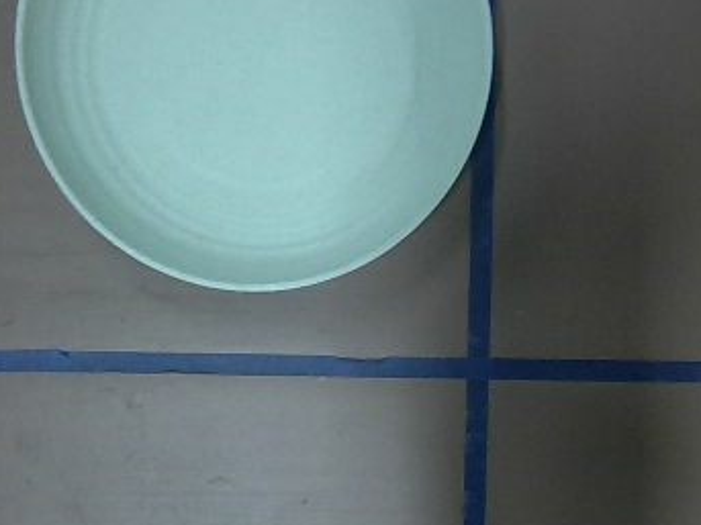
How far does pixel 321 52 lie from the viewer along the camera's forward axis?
0.421 metres

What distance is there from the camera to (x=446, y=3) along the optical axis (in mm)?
407

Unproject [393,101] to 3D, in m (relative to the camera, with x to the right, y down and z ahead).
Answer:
(0.019, -0.071, 0.420)

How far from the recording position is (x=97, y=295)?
0.438 meters

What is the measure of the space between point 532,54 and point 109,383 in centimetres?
24.3

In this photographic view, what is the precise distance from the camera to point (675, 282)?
421 millimetres

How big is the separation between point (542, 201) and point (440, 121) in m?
0.058

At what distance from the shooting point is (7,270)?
44.0cm

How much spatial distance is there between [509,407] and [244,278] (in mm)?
134

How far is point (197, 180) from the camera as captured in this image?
0.428 meters

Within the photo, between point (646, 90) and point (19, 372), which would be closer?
point (646, 90)

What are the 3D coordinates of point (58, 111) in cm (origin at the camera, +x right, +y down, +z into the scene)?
(-12.8, -6.6, 41.7)

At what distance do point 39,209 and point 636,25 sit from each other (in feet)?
0.914

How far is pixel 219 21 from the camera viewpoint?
0.423 meters

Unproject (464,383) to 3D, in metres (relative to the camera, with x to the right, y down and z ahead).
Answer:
(0.052, 0.055, 0.430)

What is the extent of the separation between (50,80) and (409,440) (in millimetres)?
226

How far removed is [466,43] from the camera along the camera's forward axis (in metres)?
0.403

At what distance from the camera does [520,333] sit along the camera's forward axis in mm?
427

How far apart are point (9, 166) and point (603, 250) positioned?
0.272m
